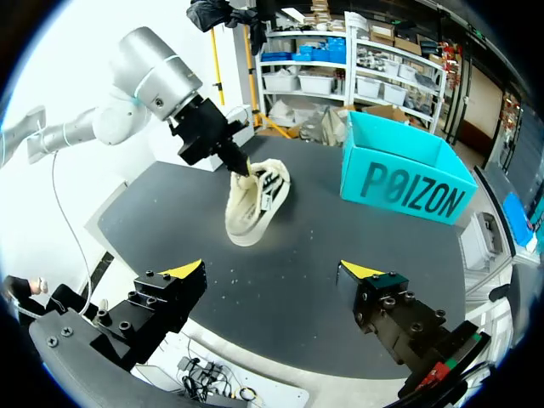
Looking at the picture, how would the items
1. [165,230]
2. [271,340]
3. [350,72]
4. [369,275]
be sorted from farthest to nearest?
[350,72] → [165,230] → [271,340] → [369,275]

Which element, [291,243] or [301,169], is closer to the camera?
[291,243]

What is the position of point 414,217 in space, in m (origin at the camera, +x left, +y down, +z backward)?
(-0.383, 0.041, -0.375)

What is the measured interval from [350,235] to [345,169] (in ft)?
0.519

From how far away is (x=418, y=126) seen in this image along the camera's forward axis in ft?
5.141

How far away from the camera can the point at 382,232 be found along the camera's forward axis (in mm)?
359

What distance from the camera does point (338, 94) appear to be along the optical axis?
6.093ft

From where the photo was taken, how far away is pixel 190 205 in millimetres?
467

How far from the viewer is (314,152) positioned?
0.612 m

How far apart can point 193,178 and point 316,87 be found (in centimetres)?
200.9

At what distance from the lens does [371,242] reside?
345mm

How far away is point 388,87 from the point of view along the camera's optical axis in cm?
140.5

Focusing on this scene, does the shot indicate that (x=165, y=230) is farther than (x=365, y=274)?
Yes

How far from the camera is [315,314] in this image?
0.259 meters

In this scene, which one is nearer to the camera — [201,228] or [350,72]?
[201,228]

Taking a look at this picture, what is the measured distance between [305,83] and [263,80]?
2.075 feet

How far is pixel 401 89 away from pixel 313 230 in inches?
84.59

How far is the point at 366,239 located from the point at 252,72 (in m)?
2.198

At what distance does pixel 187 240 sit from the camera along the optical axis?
384mm

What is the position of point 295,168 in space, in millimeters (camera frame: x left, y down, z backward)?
(-69, -104, -549)

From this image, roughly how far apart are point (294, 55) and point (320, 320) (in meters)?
2.482

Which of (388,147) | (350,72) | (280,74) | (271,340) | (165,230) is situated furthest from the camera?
(280,74)

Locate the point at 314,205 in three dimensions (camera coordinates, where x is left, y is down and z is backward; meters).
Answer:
(-0.103, 0.007, -0.435)
